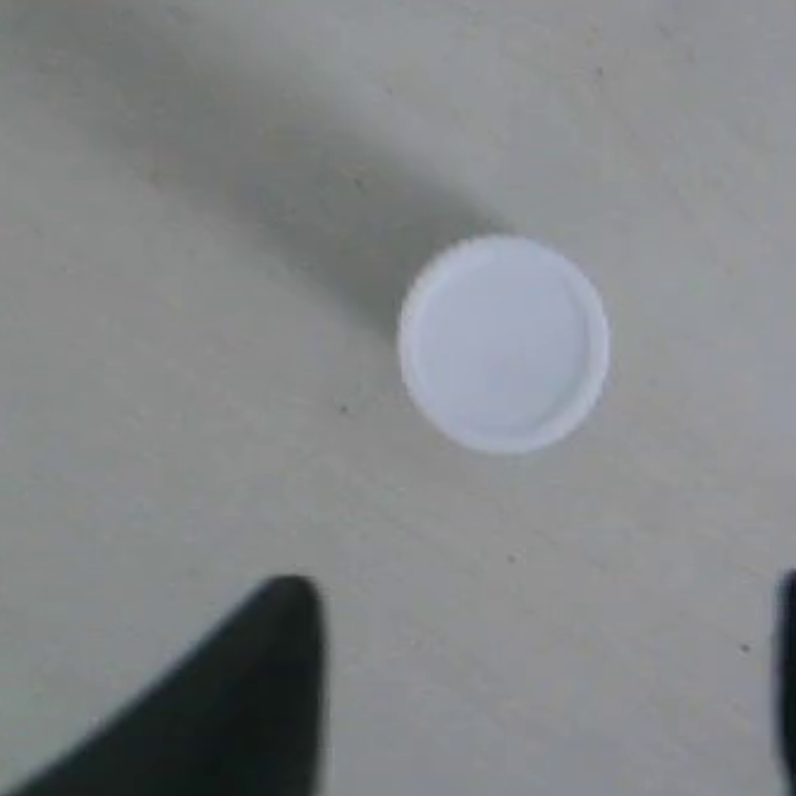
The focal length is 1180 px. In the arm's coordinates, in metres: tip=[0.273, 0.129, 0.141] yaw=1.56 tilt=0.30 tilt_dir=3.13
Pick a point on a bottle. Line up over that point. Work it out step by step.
Bottle: pixel (503, 343)
Where the gripper would land: (545, 447)
Offset right in the picture ≈ -0.008 m
Offset up in the picture ≈ 0.027 m
Picture right, in the arm's axes = (cos(yaw), sin(yaw)) = (cos(1.56), sin(1.56)) = (0.011, 1.000)
Picture up, in the arm's axes = (-sin(yaw), cos(yaw)) = (-1.000, 0.011)
Move = offset right * picture right + offset up * picture up = -0.008 * (0.011, 1.000) + 0.027 * (-1.000, 0.011) = (-0.027, -0.008) m
Goal = tip + move = (0.273, 0.129) + (-0.027, -0.008) = (0.246, 0.121) m
Distance to move = sqrt((-0.027)^2 + (-0.008)^2) = 0.028 m
Lined up before moving (within 0.02 m)? 0.028 >= 0.02, so no
